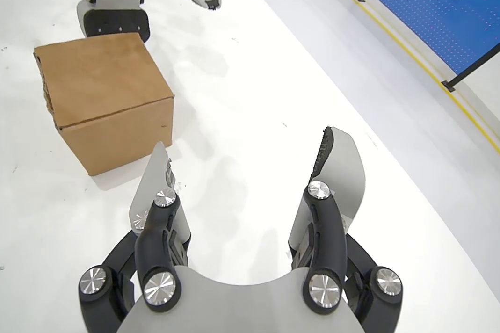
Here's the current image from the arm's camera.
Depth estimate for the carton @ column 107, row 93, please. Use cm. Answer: The depth is 16.3 cm.
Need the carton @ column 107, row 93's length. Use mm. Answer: About 109 mm.
